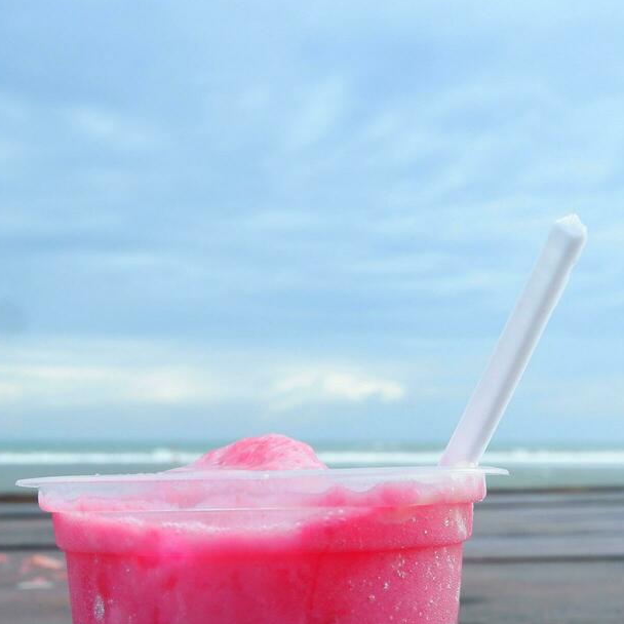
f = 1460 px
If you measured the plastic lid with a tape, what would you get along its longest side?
10.0 centimetres.
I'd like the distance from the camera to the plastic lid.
29.5 centimetres.
